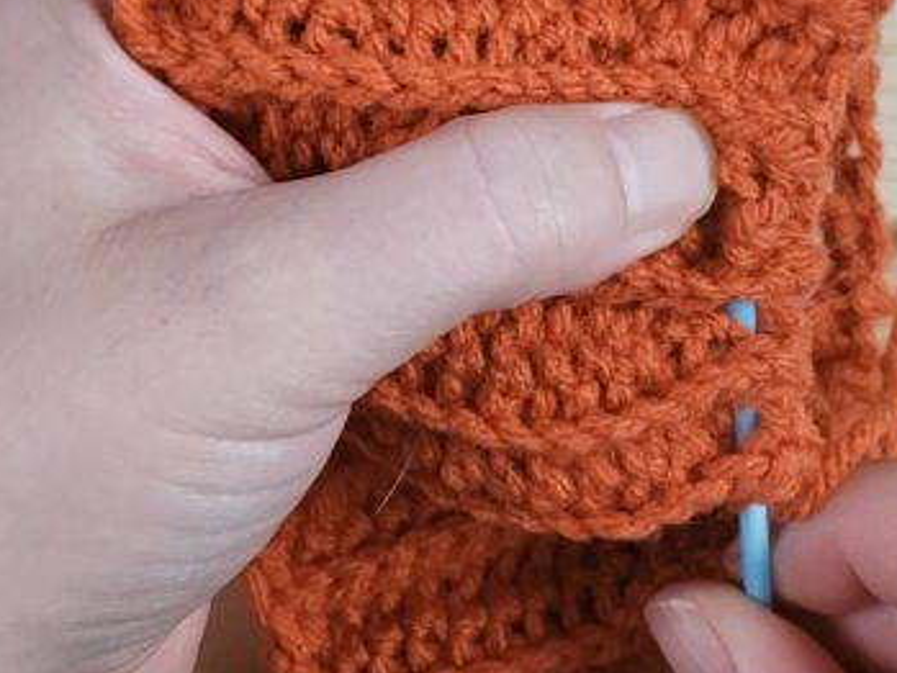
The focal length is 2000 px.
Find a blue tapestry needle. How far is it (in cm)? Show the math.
Pixel: (754, 512)
Edge pixels: (738, 299), (759, 604)
Apparent size = √((759 - 738)² + (604 - 299)²) = 306 px
Real size ≈ 3.9 cm
Distance from the camera = focal length · real size / apparent size = 2000 · 3.9 / 306 = 25.5 cm
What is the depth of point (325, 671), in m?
0.263
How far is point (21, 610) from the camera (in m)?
0.226
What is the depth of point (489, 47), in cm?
22.8
